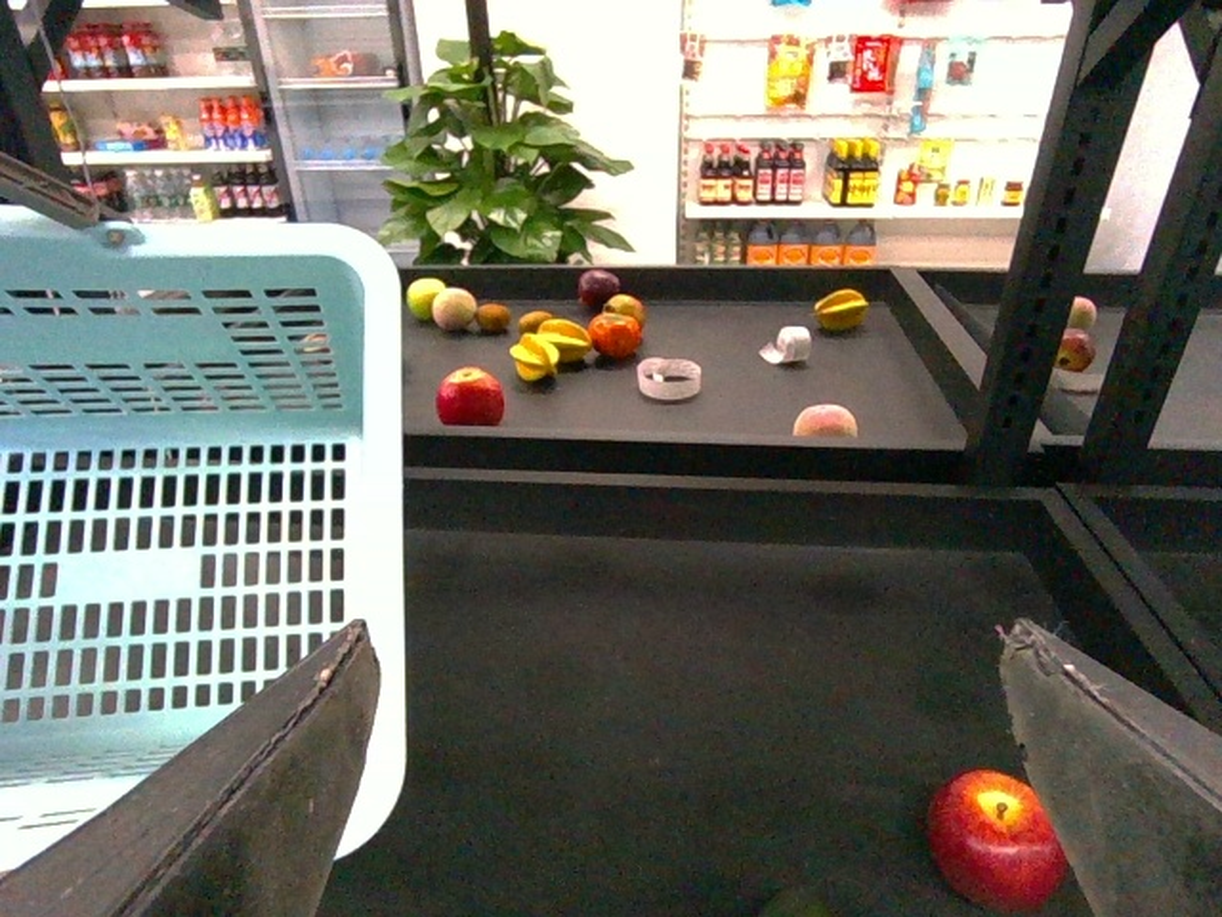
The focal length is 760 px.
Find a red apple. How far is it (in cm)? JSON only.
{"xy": [468, 392], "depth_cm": 106.3}
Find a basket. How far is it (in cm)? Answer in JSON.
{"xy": [201, 421], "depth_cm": 47.8}
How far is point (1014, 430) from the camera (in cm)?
79.4
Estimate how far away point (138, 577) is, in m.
0.47
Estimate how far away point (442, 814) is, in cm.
55.6
